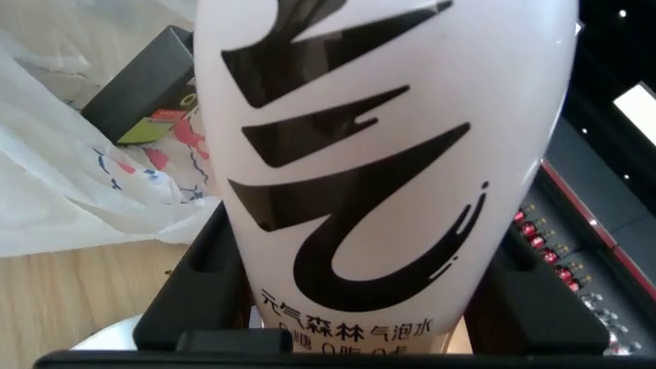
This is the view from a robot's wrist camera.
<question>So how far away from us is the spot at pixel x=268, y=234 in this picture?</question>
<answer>65 mm</answer>
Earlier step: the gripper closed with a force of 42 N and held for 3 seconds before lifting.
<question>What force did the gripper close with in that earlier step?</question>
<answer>The gripper closed with a force of 42 N.</answer>
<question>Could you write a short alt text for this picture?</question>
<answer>A close-up of a white container with bold black Chinese lettering, held by a black gripper above a light wooden surface.</answer>
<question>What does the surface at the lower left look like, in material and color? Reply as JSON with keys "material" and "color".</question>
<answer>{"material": "wood or wood-look", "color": "light brown"}</answer>
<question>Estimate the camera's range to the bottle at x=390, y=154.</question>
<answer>53 mm</answer>
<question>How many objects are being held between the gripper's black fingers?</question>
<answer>Just one</answer>
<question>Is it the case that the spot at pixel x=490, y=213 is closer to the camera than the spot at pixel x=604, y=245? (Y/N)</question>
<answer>Y</answer>
